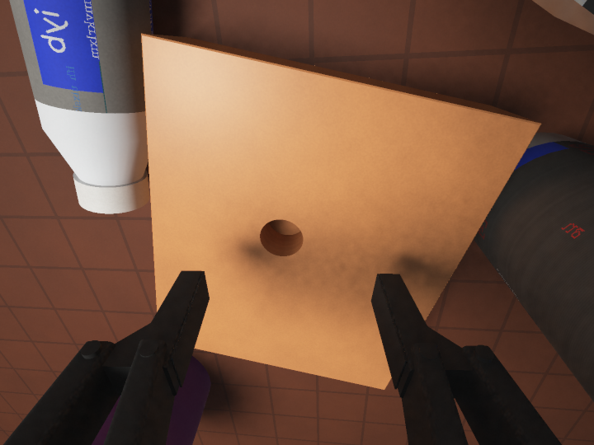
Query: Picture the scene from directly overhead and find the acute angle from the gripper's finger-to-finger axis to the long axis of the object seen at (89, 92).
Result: 82°
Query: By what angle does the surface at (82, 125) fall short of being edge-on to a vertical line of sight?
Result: 74°
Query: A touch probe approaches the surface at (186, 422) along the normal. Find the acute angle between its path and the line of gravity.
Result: 88°
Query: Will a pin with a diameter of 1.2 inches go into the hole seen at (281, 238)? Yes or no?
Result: no
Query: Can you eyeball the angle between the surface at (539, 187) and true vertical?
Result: 0°
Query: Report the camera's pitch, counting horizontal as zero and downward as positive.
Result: 60°
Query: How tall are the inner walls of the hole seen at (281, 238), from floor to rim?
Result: 0.7 inches
